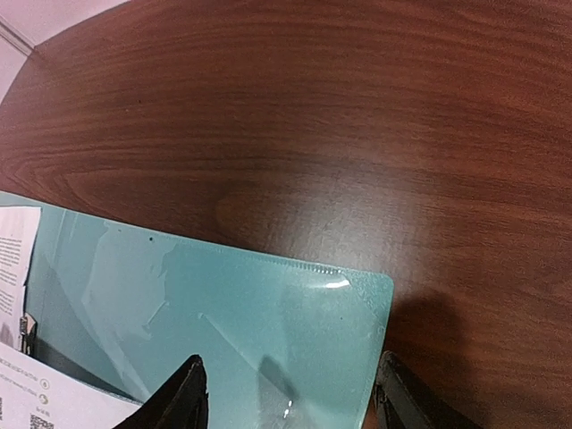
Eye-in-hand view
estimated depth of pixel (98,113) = 0.242 metres.
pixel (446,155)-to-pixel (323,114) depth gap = 0.027 metres.
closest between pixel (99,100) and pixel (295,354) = Pixel (295,354).
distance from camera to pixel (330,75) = 0.175 metres.
